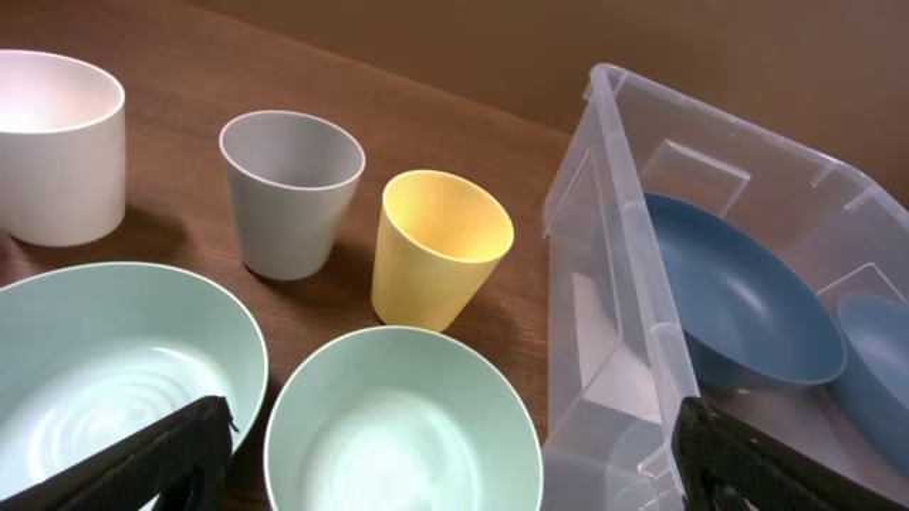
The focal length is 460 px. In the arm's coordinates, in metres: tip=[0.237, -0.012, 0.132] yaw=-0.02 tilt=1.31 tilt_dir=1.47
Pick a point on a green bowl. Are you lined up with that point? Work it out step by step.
Green bowl: at (402, 435)
Where the gripper would land if lowered vertically: below the image
Error right in the image ≈ 0.020 m
Error up in the image ≈ 0.069 m
Image right, in the arm's axes = (cos(yaw), sin(yaw)) = (cos(-0.02), sin(-0.02)) = (1.000, -0.020)
Image up, in the arm's axes = (-sin(yaw), cos(yaw)) = (0.020, 1.000)
Move = error right · image right + error up · image up = 0.020 · (1.000, -0.020) + 0.069 · (0.020, 1.000) = (0.021, 0.069) m
New position = tip + move = (0.237, -0.012) + (0.021, 0.069) = (0.258, 0.057) m
Length of the move = √(0.021² + 0.069²) = 0.072 m
Lined up (within 0.02 m)? 0.072 ≥ 0.02, so no
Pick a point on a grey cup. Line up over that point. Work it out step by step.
Grey cup: at (294, 161)
Where the gripper would land if lowered vertically: below the image
Error right in the image ≈ -0.078 m
Error up in the image ≈ 0.210 m
Image right, in the arm's axes = (cos(yaw), sin(yaw)) = (cos(-0.02), sin(-0.02)) = (1.000, -0.020)
Image up, in the arm's axes = (-sin(yaw), cos(yaw)) = (0.020, 1.000)
Move = error right · image right + error up · image up = -0.078 · (1.000, -0.020) + 0.210 · (0.020, 1.000) = (-0.074, 0.212) m
New position = tip + move = (0.237, -0.012) + (-0.074, 0.212) = (0.163, 0.200) m
Length of the move = √((-0.074)² + 0.212²) = 0.225 m
Lined up before the move (within 0.02 m)? 0.225 ≥ 0.02, so no
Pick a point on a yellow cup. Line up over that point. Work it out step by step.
Yellow cup: at (446, 232)
Where the gripper would land if lowered vertically: below the image
Error right in the image ≈ 0.026 m
Error up in the image ≈ 0.187 m
Image right, in the arm's axes = (cos(yaw), sin(yaw)) = (cos(-0.02), sin(-0.02)) = (1.000, -0.020)
Image up, in the arm's axes = (-sin(yaw), cos(yaw)) = (0.020, 1.000)
Move = error right · image right + error up · image up = 0.026 · (1.000, -0.020) + 0.187 · (0.020, 1.000) = (0.030, 0.186) m
New position = tip + move = (0.237, -0.012) + (0.030, 0.186) = (0.267, 0.174) m
Length of the move = √(0.030² + 0.186²) = 0.188 m
Lined up before the move (within 0.02 m)? 0.188 ≥ 0.02, so no
